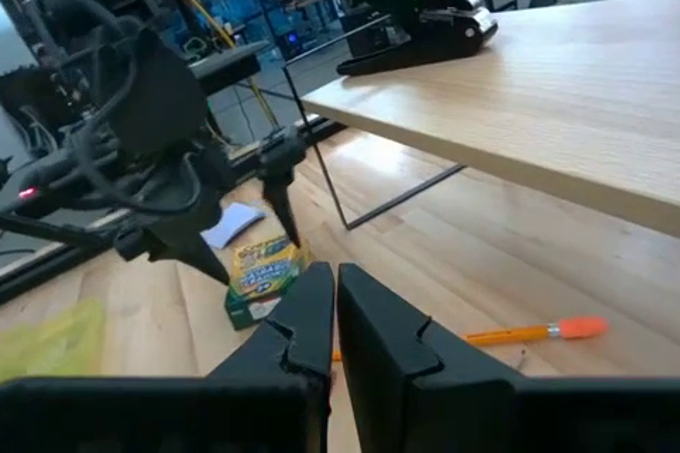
[request] Between saying the red eraser is on the photo's right and saying it is on the photo's left, which is the mistake, the second or the first?
[reply] The second.
[request] Left or right: which direction should I push the red eraser to close its gap with the photo's centre line?
[reply] Left.
